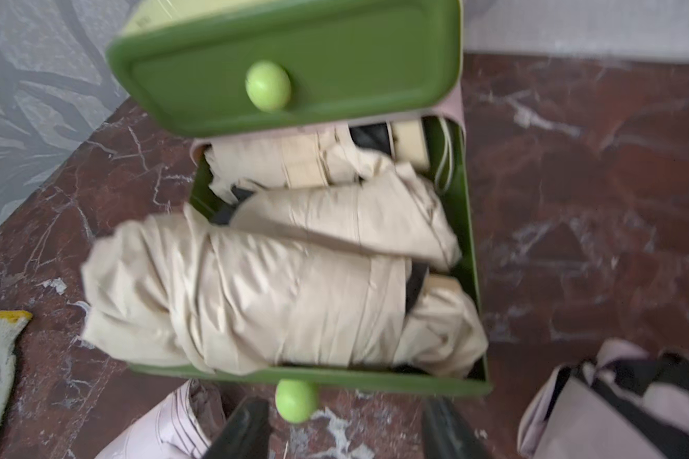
> Side of the round pale green knob at 266,84 with respect to the end effector: left or right? Reply in plain English.
Left, that's it.
> Operator here: in the gripper camera, should I jog up or down to aim at the round pale green knob at 266,84? Reply in plain English.
Up from the camera's view.
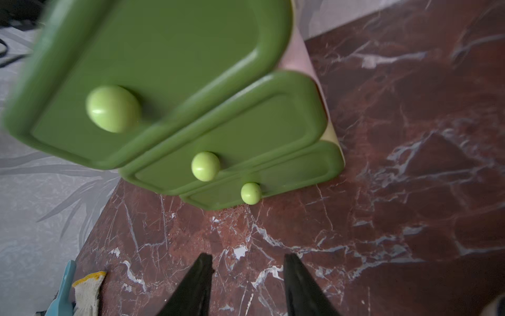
> Side of the bottom drawer at 313,165 with respect to the end effector: left or right? Reply in plain English.
Right, that's it.
> Operator here: in the gripper camera, should I jog up or down to aim at the round pale-green knob at 113,107? Reply in plain English.
Up from the camera's view.
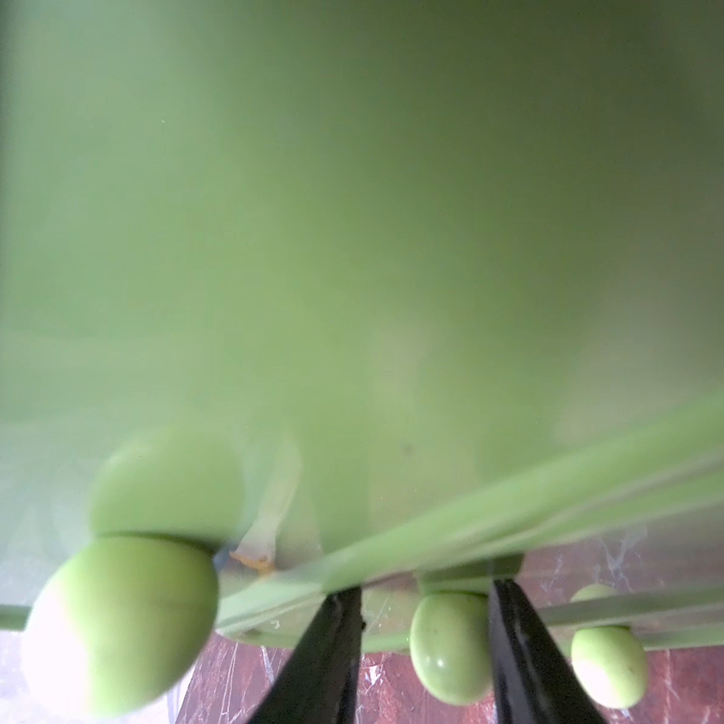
> Operator here: in the gripper camera, should I jog up or down to aim at the round pale-green knob at 446,670? Reply in plain English.
Down from the camera's view.
